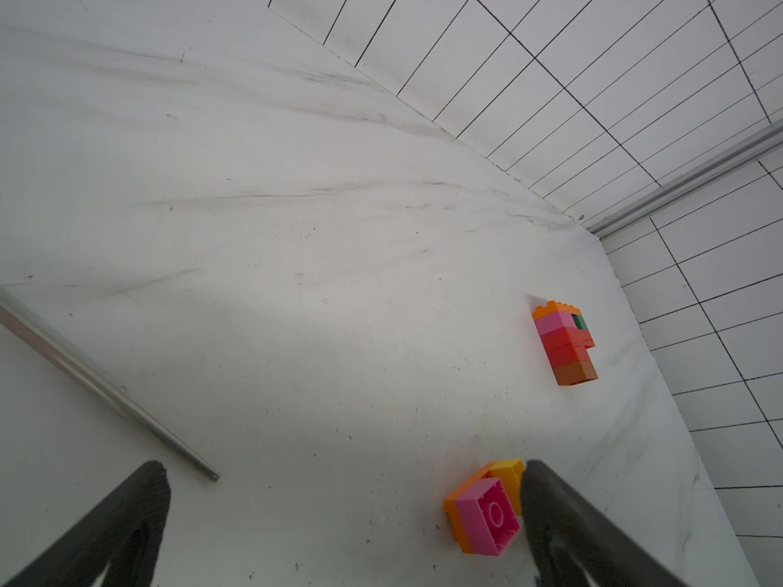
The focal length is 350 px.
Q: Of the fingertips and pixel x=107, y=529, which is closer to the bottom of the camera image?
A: Pixel x=107, y=529 is nearer the bottom of the camera image than the fingertips.
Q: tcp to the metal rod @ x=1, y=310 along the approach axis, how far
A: Counting only the direction the gripper points, the metal rod @ x=1, y=310 is ahead of the jaw tips by 67mm.
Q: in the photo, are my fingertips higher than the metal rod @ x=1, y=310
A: No.
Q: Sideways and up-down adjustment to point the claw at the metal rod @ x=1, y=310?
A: Aligning the claw with the metal rod @ x=1, y=310 in the end effector's frame takes 149mm left and 9mm up.
